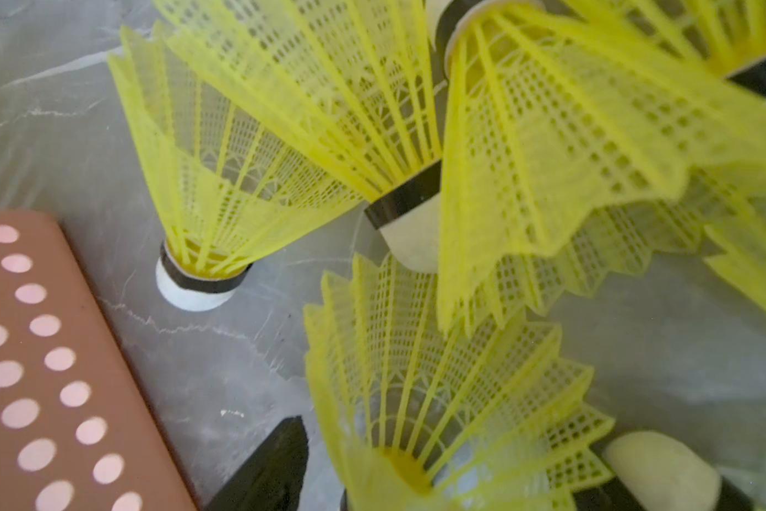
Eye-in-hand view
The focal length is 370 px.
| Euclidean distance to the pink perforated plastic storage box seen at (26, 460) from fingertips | 131mm |
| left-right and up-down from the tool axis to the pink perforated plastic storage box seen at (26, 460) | left 127mm, down 28mm |
